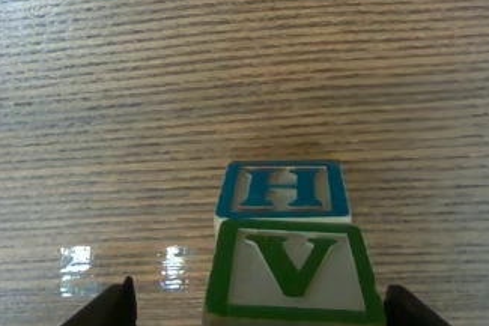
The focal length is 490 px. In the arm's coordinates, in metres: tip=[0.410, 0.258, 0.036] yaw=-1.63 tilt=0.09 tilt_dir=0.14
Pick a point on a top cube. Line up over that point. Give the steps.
Top cube: pixel (273, 190)
Going straight down, the gripper lands at: (260, 199)
Offset right in the image ~ 0.003 m
Offset up in the image ~ 0.015 m
Image right, in the arm's axes = (cos(yaw), sin(yaw)) = (cos(-1.63), sin(-1.63)) = (-0.059, -0.998)
Image up, in the arm's axes = (-sin(yaw), cos(yaw)) = (0.998, -0.059)
Move = offset right * image right + offset up * image up = 0.003 * (-0.059, -0.998) + 0.015 * (0.998, -0.059) = (0.015, -0.004) m
New position = tip + move = (0.410, 0.258) + (0.015, -0.004) = (0.425, 0.254) m
Length of the move = sqrt(0.015**2 + (-0.004)**2) = 0.016 m
Already lined up (within 0.02 m)? 0.016 < 0.02, so yes
